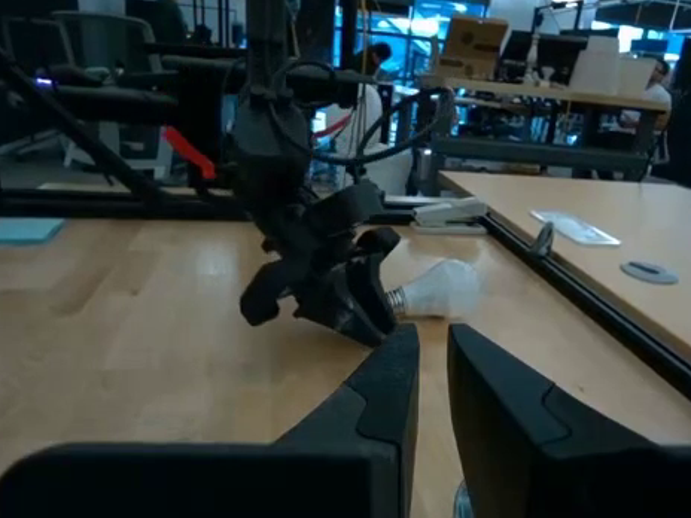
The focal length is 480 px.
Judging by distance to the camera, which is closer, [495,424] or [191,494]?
[191,494]

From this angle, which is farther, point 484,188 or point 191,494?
point 484,188

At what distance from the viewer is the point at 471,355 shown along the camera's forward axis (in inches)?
3.37

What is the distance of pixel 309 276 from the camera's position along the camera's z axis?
15.38 inches

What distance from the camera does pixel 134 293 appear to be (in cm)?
49.1

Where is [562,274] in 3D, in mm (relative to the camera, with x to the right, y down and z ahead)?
(262, 19, 562)

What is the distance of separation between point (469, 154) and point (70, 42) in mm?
1842

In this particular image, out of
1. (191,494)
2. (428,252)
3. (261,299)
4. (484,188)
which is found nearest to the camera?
(191,494)

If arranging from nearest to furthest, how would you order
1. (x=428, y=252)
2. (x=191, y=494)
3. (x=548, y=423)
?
(x=191, y=494)
(x=548, y=423)
(x=428, y=252)

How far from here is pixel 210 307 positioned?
1.554ft

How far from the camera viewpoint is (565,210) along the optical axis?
0.881 meters

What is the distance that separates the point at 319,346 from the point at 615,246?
1.762ft

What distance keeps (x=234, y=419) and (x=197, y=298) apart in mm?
183

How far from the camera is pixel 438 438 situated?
0.324 m

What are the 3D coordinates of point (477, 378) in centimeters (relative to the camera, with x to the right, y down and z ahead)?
(2.2, 2.0, 7.9)

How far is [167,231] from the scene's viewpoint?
65.2cm

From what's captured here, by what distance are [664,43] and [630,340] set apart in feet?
17.715

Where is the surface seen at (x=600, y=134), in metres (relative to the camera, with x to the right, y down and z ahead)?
(1.507, -0.733, 2.720)

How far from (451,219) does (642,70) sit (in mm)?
2180

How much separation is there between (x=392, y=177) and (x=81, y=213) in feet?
6.340

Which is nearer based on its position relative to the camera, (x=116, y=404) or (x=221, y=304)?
(x=116, y=404)

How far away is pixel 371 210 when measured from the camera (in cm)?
38.3

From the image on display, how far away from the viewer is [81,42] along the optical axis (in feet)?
6.958
